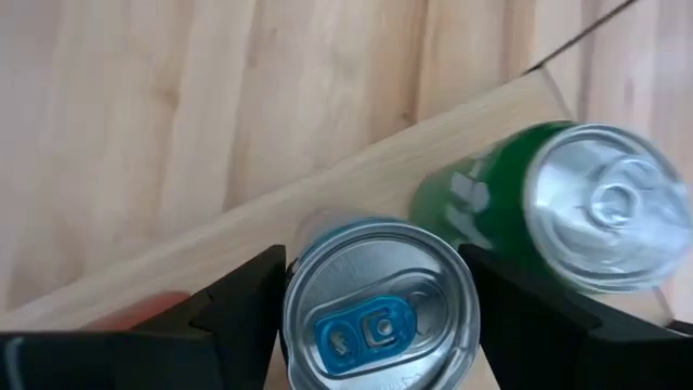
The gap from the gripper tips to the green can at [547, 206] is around 2.1 in.
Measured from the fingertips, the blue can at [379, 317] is 1.1 in away.
